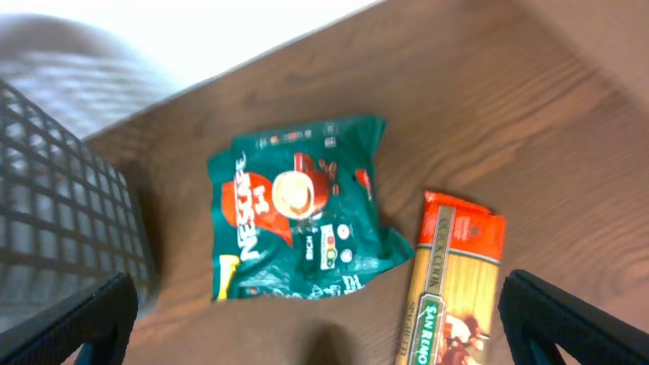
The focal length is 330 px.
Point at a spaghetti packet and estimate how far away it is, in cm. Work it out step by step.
Pixel: (447, 323)
Edge pixels: (412, 277), (495, 292)
Apparent size = sqrt((495 - 412)^2 + (292 - 277)^2) = 84 px
Actual size: about 8.7 cm
Depth = focal length * actual size / apparent size = 330 * 8.7 / 84 = 34.2 cm
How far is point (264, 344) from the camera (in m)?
0.384
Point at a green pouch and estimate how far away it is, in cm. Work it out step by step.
Pixel: (305, 244)
Edge pixels: (290, 129), (316, 298)
Apparent size = sqrt((316 - 290)^2 + (298 - 129)^2) = 171 px
Actual size: about 19.8 cm
Depth = focal length * actual size / apparent size = 330 * 19.8 / 171 = 38.2 cm
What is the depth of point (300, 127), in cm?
40.8
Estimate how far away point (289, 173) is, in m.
0.385
